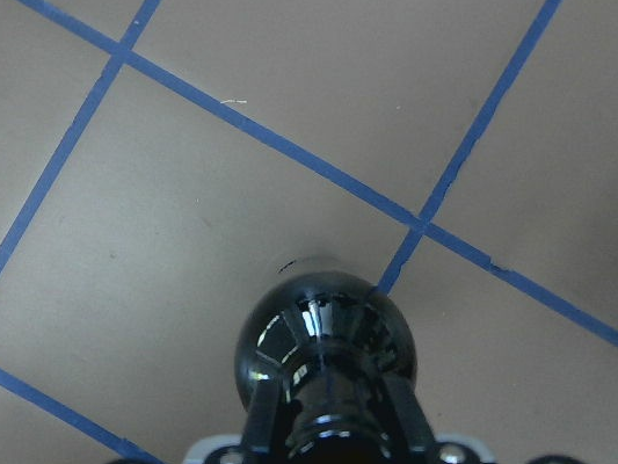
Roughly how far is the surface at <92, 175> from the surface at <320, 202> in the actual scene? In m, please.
Around 0.161 metres
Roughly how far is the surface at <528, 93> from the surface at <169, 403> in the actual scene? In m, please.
Around 0.330 metres
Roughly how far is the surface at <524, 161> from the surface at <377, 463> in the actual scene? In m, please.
Around 0.304 metres
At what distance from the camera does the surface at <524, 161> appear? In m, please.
Around 0.377 metres
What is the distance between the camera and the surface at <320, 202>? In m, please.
Around 0.374 metres
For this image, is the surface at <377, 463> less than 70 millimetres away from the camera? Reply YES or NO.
NO
